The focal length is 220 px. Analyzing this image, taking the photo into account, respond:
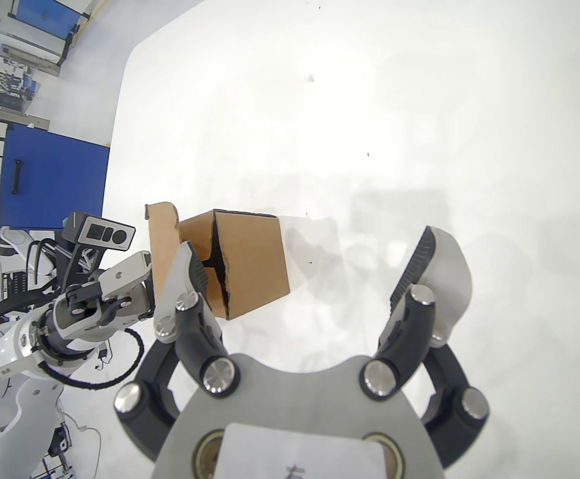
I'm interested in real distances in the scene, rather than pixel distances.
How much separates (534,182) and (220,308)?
0.224 metres

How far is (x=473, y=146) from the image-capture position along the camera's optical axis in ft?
0.494

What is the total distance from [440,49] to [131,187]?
506 millimetres

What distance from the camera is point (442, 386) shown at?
74mm

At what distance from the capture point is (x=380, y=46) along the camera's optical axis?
186 mm

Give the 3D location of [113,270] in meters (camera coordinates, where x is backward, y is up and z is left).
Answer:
(-0.184, -0.034, 0.161)

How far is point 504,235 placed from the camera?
0.140m

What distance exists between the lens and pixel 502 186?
0.142 metres

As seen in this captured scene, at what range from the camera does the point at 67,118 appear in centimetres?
317.3

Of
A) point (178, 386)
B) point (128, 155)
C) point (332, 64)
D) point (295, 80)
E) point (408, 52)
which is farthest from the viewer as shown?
point (128, 155)

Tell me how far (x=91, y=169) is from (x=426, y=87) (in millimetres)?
1315

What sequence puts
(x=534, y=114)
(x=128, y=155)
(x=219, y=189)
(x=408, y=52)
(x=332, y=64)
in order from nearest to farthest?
(x=534, y=114) → (x=408, y=52) → (x=332, y=64) → (x=219, y=189) → (x=128, y=155)

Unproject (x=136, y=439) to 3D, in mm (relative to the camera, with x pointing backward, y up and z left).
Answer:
(-55, -57, 45)

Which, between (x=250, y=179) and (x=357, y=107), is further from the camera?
(x=250, y=179)

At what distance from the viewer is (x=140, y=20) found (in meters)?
2.014

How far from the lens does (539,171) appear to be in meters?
0.132

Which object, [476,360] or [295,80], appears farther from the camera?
[295,80]

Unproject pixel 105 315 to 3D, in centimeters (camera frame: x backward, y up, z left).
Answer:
(-17.9, -7.3, 16.6)

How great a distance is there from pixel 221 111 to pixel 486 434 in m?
0.406

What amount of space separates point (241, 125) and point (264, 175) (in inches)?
3.10

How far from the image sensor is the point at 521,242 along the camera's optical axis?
13.6 cm

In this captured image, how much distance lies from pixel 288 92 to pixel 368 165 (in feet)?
0.411

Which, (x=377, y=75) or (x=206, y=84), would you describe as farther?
(x=206, y=84)
